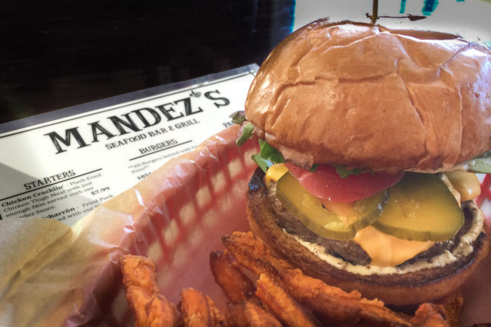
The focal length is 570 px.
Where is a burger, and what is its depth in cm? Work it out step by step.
Pixel: (372, 158)
Opposite edges: (346, 22), (402, 303)
Size in pixels = sqrt((402 - 346)**2 + (303 - 22)**2) = 287 px
Real size ~ 12.0 cm
Distance = focal length * real size / size in pixels = 570 * 12.0 / 287 = 23.8 cm
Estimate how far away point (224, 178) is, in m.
0.336
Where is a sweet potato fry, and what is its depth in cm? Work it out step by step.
Pixel: (253, 254)
Opposite edges: (223, 236), (291, 267)
Size in pixels = sqrt((291 - 223)**2 + (267 - 236)**2) = 75 px
Real size ~ 3.3 cm
Distance = focal length * real size / size in pixels = 570 * 3.3 / 75 = 25.1 cm
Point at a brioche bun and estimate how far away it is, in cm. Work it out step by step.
Pixel: (368, 276)
Opposite edges: (251, 230), (466, 278)
Size in pixels = sqrt((466 - 251)**2 + (278 - 230)**2) = 220 px
Real size ~ 9.6 cm
Distance = focal length * real size / size in pixels = 570 * 9.6 / 220 = 24.9 cm
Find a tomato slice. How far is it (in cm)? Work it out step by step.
Pixel: (341, 185)
Opposite edges: (295, 177), (396, 182)
Size in pixels = sqrt((396 - 295)**2 + (182 - 177)**2) = 101 px
Real size ~ 4.3 cm
Distance = focal length * real size / size in pixels = 570 * 4.3 / 101 = 24.3 cm
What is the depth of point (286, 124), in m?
0.236
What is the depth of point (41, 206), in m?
0.323
